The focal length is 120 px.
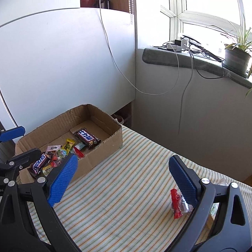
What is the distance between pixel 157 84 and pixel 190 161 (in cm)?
43.7

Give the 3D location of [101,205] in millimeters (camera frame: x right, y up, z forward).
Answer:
(-47, -156, 191)

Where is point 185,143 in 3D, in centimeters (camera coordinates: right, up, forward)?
(34.3, -10.6, 62.9)

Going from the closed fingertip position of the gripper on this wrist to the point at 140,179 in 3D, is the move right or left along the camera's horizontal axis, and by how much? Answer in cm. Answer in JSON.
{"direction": "right", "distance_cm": 3.4}

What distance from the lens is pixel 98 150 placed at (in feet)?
0.752

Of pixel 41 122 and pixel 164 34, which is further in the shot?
pixel 164 34

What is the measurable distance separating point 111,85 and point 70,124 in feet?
0.932

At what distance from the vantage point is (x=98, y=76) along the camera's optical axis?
0.453 meters

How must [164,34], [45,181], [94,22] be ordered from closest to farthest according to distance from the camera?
1. [45,181]
2. [94,22]
3. [164,34]

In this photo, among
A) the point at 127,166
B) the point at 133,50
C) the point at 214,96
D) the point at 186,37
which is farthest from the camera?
the point at 186,37

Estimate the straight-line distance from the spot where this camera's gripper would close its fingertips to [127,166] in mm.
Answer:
141

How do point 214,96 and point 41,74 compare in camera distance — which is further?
point 214,96

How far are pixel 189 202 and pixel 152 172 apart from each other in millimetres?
189

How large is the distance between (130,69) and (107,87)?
0.181 meters

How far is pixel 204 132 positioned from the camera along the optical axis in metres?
0.515

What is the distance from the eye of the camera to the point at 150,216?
0.172 m

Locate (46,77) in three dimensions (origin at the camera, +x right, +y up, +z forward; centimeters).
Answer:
(-24.3, 14.8, 28.6)

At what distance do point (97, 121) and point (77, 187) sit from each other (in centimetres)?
20.3

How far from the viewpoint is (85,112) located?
0.364m

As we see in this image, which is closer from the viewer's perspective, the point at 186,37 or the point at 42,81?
the point at 42,81

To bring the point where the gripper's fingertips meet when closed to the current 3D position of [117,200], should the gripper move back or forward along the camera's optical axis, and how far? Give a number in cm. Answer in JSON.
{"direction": "forward", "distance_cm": 7.1}

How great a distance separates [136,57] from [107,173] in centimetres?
57.9

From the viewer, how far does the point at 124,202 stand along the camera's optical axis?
0.644 feet

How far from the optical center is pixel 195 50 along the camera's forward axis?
0.650 meters

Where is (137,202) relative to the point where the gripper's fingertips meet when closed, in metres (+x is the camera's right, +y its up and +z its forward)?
(0.026, -0.116, 0.067)

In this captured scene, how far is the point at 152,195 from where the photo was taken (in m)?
0.206

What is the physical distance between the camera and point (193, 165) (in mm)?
249
